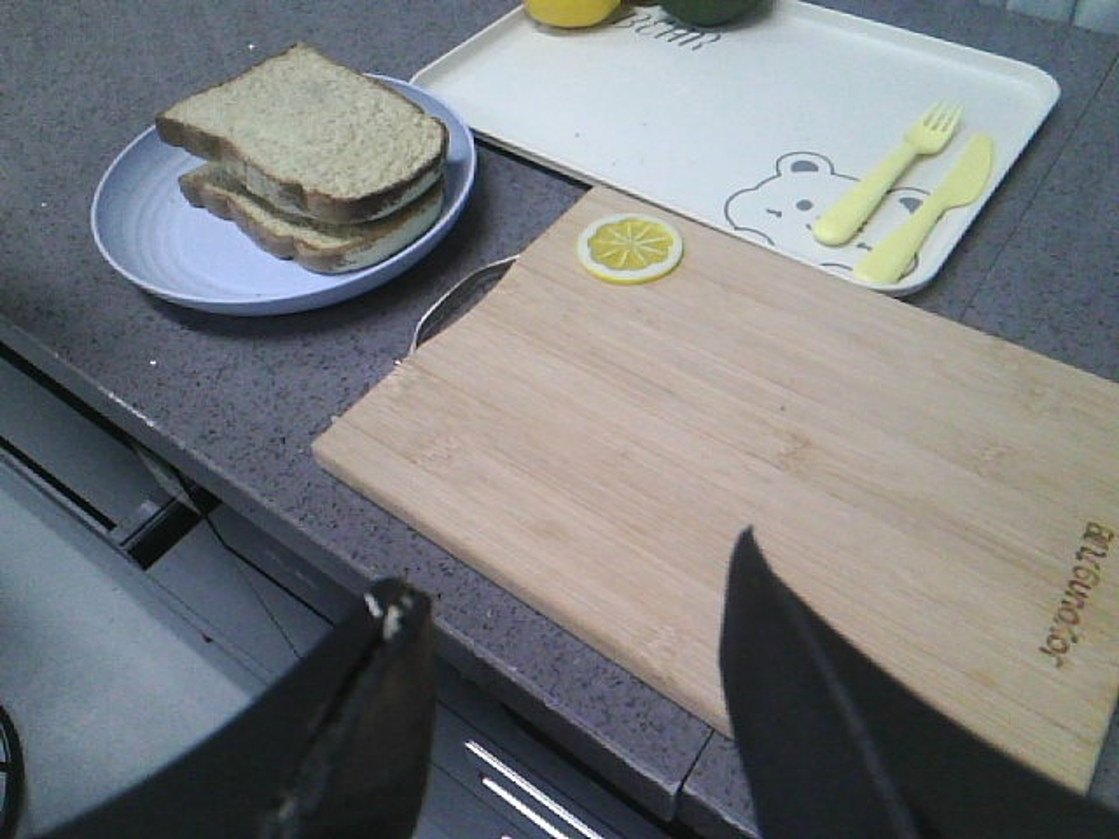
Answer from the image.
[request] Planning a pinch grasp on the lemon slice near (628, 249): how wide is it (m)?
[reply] roughly 0.058 meters
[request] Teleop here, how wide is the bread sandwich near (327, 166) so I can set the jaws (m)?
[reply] roughly 0.154 meters
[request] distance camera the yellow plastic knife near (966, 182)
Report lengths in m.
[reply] roughly 0.516 meters
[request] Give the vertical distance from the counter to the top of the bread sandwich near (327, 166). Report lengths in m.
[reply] roughly 0.068 meters
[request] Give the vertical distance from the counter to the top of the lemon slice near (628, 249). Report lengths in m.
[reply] roughly 0.020 meters
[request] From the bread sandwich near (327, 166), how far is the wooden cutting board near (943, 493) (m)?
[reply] roughly 0.351 meters
